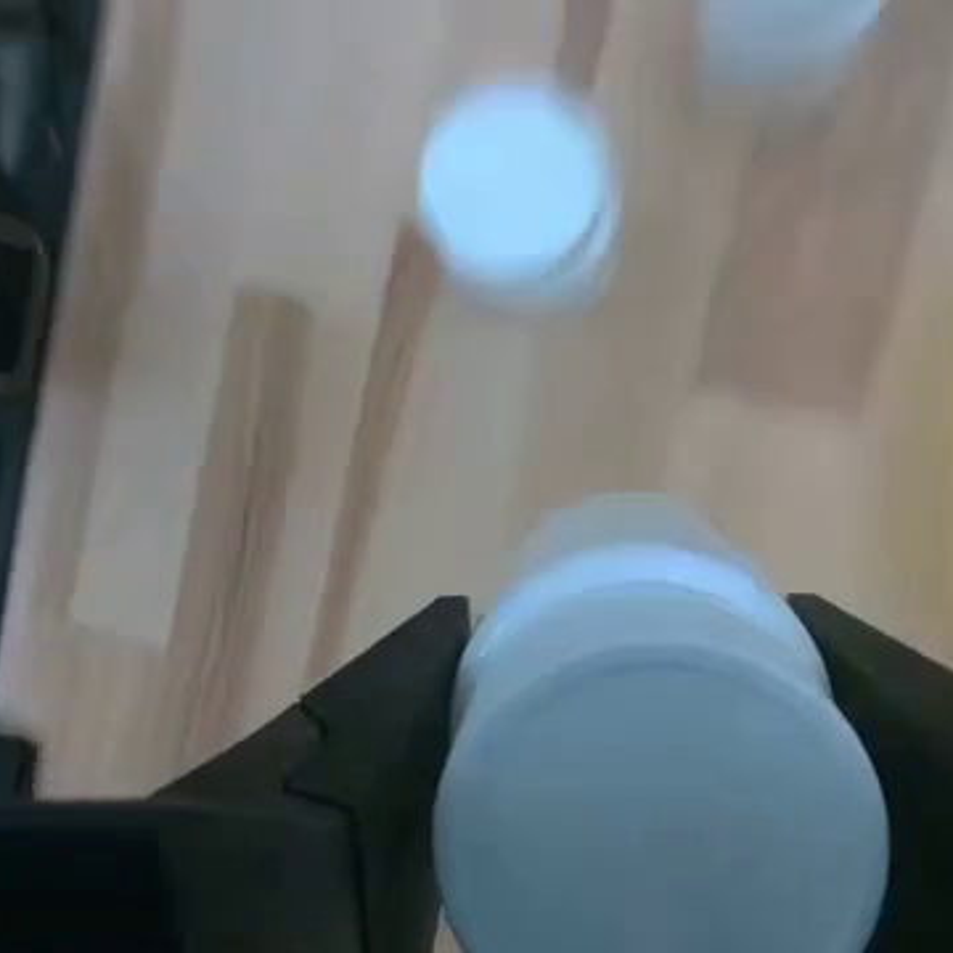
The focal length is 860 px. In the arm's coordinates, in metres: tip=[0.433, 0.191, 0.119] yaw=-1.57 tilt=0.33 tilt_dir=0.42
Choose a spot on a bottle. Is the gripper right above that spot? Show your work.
Bottle: at (652, 729)
Spot straight below the gripper: (628, 626)
Offset right in the picture ≈ 0.004 m
Offset up in the picture ≈ 0.003 m
Picture right, in the arm's axes = (cos(yaw), sin(yaw)) = (cos(-1.57), sin(-1.57)) = (0.001, -1.000)
Picture up, in the arm's axes = (-sin(yaw), cos(yaw)) = (1.000, 0.001)
Move = offset right × picture right + offset up × picture up = 0.004 × (0.001, -1.000) + 0.003 × (1.000, 0.001) = (0.003, -0.004) m
Target = tip + move = (0.433, 0.191) + (0.003, -0.004) = (0.436, 0.187) m
Length of the move = √(0.003² + (-0.004)²) = 0.005 m
Lined up (within 0.02 m)? 0.005 < 0.02, so yes
